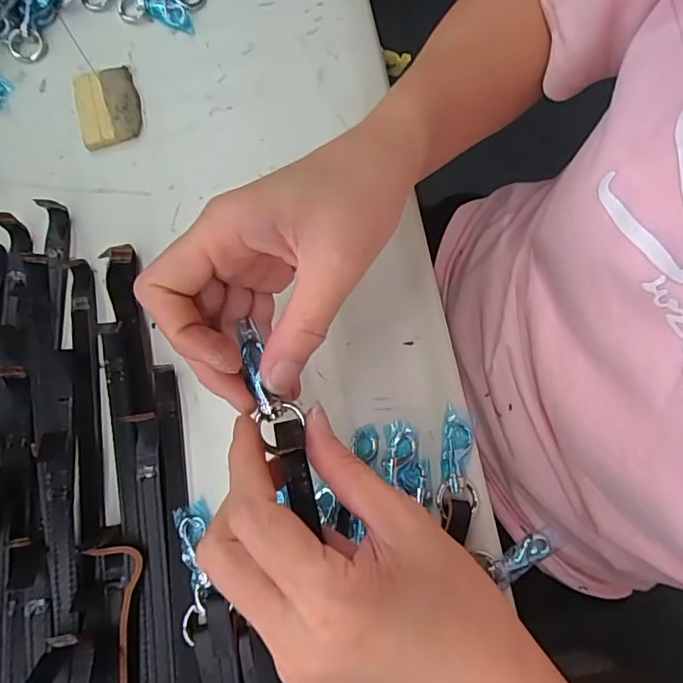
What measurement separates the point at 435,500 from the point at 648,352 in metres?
0.13

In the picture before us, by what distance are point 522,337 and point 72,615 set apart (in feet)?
0.98

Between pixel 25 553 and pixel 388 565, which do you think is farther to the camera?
pixel 25 553

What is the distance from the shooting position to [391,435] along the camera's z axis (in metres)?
0.27

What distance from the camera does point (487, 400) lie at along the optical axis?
1.160 feet

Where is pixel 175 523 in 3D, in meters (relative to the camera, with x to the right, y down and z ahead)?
(-0.087, 0.095, 0.256)

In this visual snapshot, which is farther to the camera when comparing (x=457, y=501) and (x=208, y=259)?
(x=457, y=501)

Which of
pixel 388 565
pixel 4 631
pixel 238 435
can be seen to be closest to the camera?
pixel 388 565

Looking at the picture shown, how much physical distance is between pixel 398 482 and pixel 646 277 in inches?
6.01

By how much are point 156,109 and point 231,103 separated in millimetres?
51

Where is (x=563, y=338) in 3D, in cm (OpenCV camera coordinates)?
(12.8, -0.1, 28.2)

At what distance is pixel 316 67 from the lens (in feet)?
1.09

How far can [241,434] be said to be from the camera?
0.20 meters

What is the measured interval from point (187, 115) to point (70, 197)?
93 millimetres

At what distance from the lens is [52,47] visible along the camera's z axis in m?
0.34

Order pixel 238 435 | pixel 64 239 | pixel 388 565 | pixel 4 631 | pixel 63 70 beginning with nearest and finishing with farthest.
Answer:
pixel 388 565, pixel 238 435, pixel 4 631, pixel 64 239, pixel 63 70

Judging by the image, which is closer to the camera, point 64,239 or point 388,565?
point 388,565

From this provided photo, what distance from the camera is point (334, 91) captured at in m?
0.33

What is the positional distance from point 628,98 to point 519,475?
24.5cm

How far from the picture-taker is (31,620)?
9.42 inches

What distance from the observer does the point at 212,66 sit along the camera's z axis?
0.33 meters

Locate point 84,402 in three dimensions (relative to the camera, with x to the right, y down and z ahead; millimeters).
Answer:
(-149, 36, 283)

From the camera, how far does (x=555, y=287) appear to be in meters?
0.28
